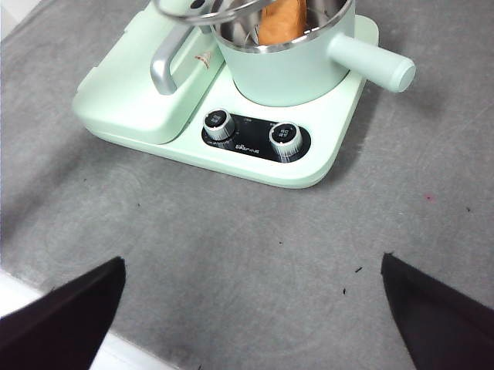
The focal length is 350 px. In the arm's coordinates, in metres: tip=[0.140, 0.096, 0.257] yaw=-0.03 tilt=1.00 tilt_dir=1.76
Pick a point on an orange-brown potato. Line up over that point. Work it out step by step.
Orange-brown potato: pixel (282, 21)
Going straight down, the gripper lands at: (336, 361)
Gap right in the picture ≈ -0.002 m
Gap up in the picture ≈ 0.300 m
Picture right, in the arm's axes = (cos(yaw), sin(yaw)) = (cos(-0.03), sin(-0.03)) = (1.000, -0.030)
Picture up, in the arm's axes = (-sin(yaw), cos(yaw)) = (0.030, 1.000)
Move = gap right × picture right + gap up × picture up = -0.002 × (1.000, -0.030) + 0.300 × (0.030, 1.000) = (0.007, 0.300) m
Target = tip + move = (0.140, 0.096) + (0.007, 0.300) = (0.147, 0.396) m
Length of the move = √(0.007² + 0.300²) = 0.300 m
Lined up already (within 0.02 m)? 0.300 ≥ 0.02, so no
